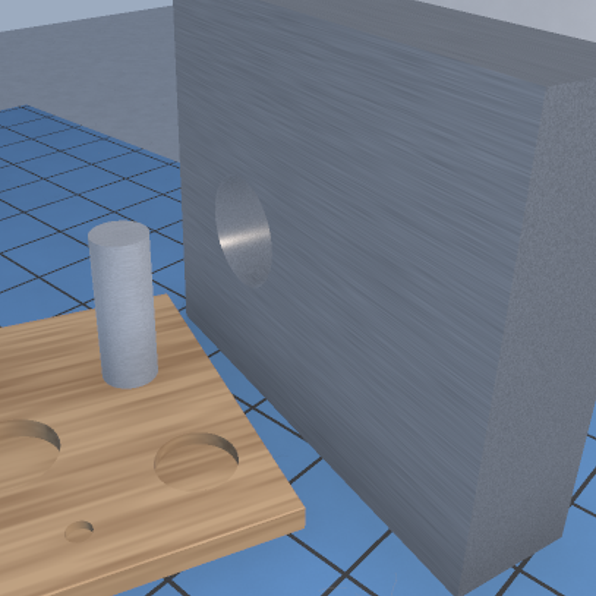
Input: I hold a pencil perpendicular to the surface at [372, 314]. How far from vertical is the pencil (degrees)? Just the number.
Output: 90
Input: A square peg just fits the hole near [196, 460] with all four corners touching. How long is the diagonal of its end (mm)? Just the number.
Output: 33
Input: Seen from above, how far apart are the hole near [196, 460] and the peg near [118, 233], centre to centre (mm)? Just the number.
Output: 67
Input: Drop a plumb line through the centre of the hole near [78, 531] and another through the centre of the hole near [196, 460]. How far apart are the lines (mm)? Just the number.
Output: 52
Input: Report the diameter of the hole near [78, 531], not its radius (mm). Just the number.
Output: 10
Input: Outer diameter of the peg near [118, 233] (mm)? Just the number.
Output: 25
